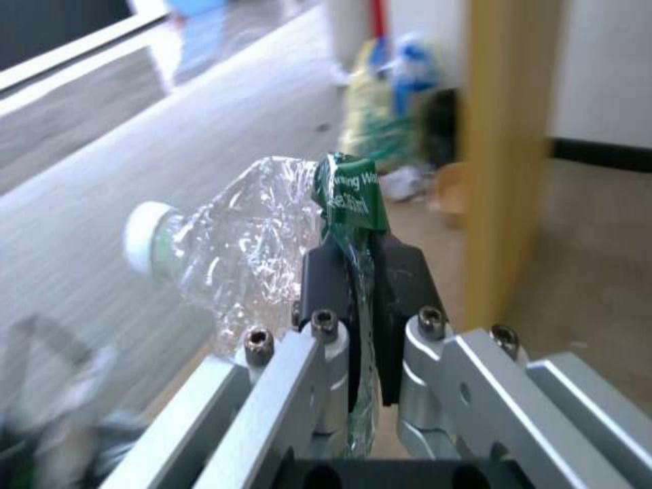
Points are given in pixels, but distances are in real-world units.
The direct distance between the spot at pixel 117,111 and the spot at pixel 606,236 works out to 87 inches.
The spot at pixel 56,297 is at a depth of 38 inches.
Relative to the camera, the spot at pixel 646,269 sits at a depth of 23 inches.
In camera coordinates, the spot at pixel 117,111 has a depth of 73 inches.
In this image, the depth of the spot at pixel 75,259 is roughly 42 inches.
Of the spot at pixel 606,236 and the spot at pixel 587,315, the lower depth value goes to the spot at pixel 587,315.
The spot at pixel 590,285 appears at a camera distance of 24 inches.
